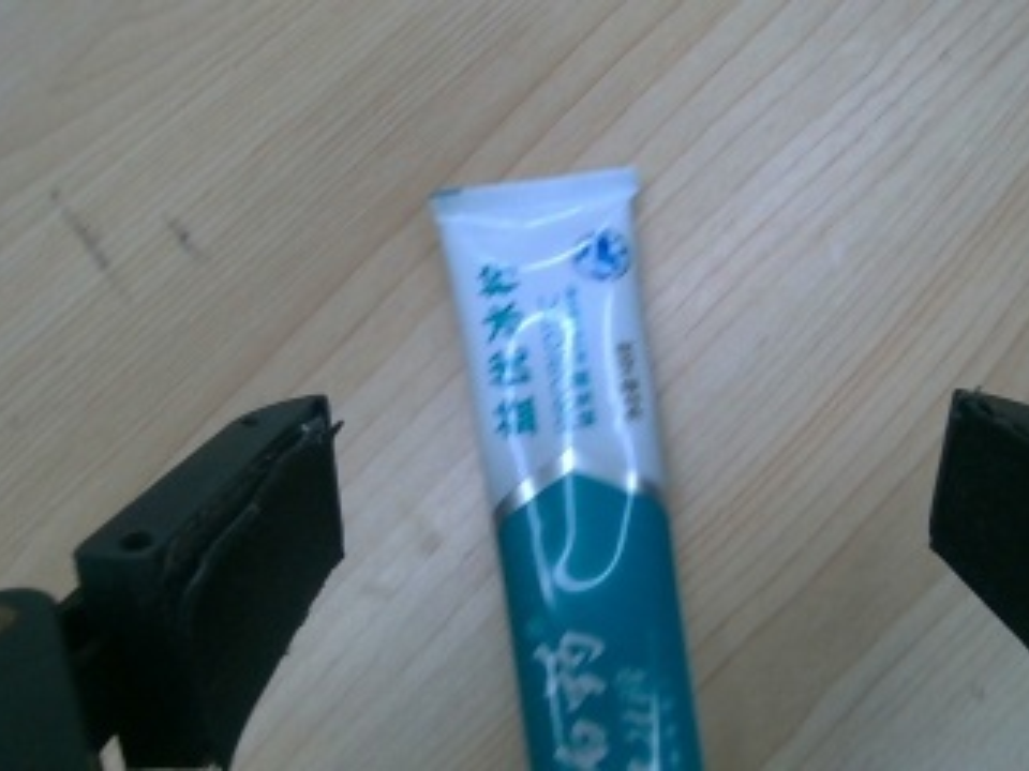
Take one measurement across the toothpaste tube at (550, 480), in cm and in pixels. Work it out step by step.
Physical size ≈ 3.5 cm
Endpoints: (486, 487), (661, 468)
Size in the image = √((661 - 486)² + (487 - 468)²) = 176 px
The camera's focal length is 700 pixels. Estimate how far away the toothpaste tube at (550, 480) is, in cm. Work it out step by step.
Distance = focal length × physical size / size in the image = 700 × 3.5 / 176 = 13.9 cm
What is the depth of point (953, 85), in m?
0.159
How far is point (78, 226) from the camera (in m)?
0.184
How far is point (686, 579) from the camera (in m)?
0.148
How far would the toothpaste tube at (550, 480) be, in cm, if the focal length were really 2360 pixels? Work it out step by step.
Distance = focal length × physical size / size in the image = 2360 × 3.5 / 176 = 46.9 cm
